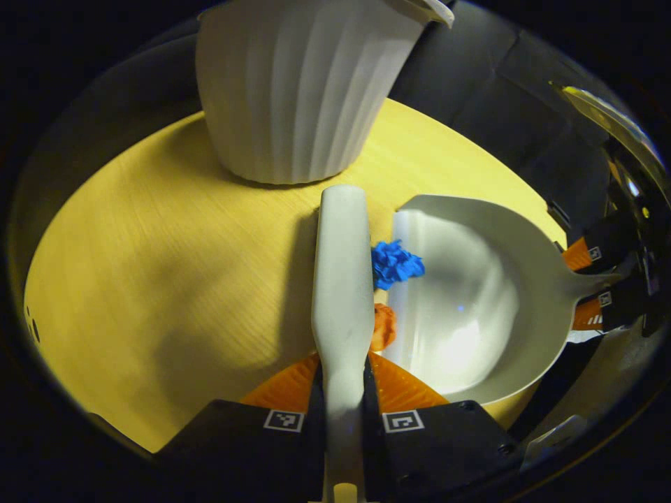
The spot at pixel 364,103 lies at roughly 16 centimeters from the camera.
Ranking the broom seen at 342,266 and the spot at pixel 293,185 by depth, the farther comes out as the spot at pixel 293,185.
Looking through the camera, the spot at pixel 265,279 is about 19 centimeters away.
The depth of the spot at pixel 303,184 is 25 centimeters.
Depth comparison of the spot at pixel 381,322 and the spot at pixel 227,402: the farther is the spot at pixel 381,322.
